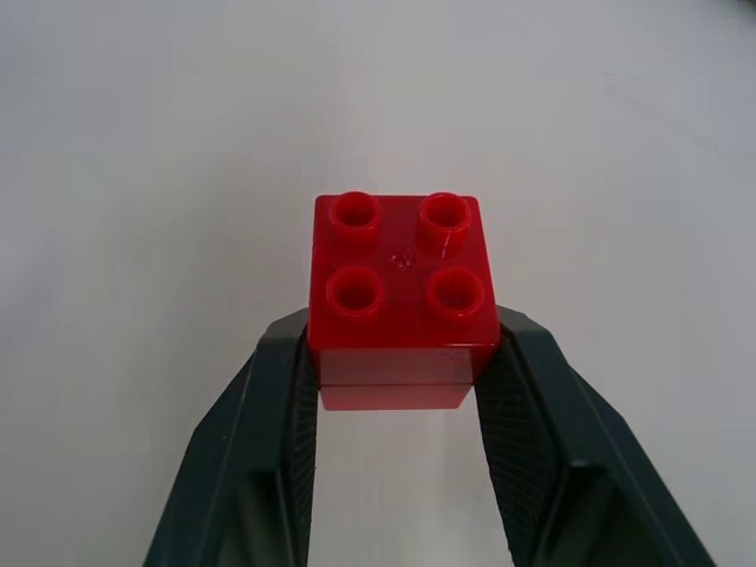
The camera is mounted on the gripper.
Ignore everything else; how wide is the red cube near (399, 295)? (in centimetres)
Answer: Roughly 3.1 centimetres.
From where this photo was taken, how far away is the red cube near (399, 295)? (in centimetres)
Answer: 7.8 centimetres, roughly.
